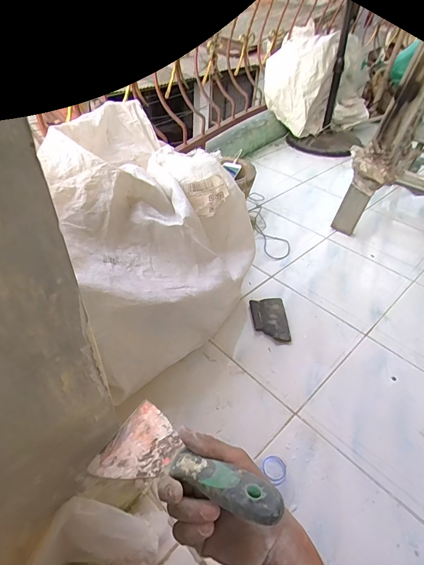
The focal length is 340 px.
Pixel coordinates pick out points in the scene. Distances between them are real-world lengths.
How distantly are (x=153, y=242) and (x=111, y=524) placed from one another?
19.61 inches

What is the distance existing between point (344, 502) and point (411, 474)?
135mm

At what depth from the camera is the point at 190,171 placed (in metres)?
0.855

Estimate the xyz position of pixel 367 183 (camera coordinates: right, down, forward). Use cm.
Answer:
(46.5, -29.5, 102.3)

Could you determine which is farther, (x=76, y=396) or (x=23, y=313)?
(x=76, y=396)

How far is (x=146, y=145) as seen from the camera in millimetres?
1038

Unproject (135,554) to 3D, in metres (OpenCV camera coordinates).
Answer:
(-0.112, 0.397, 0.500)

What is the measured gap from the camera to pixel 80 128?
844 mm

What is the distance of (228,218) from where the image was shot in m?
0.832

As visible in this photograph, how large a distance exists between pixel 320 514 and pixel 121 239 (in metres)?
0.636

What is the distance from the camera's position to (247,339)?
2.720 feet

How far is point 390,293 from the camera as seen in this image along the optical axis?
97.9 cm

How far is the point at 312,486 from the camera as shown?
60.8 centimetres

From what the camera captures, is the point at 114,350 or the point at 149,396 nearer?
the point at 114,350

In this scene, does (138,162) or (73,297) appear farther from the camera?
(138,162)

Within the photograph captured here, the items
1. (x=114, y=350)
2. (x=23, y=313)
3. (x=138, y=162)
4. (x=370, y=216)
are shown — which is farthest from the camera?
(x=370, y=216)

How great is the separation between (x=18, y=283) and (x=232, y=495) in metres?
0.224

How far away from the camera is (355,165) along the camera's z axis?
1.037 metres

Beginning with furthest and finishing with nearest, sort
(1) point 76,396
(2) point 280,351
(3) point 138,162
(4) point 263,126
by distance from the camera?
(4) point 263,126 > (3) point 138,162 > (2) point 280,351 > (1) point 76,396

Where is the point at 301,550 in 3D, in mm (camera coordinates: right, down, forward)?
(76, 228, 291)

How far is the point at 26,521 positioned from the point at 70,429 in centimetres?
12.6

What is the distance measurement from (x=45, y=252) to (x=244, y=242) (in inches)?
26.02

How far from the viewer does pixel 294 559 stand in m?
0.288
